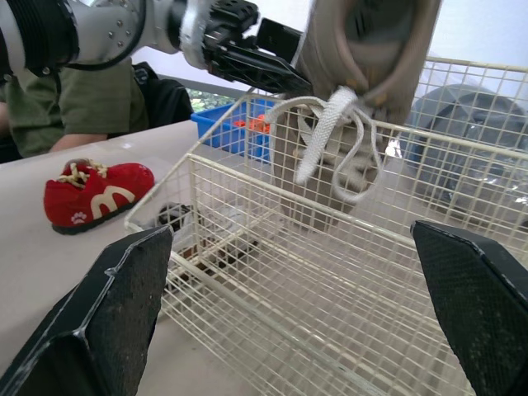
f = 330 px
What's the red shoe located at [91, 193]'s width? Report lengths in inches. 3.2
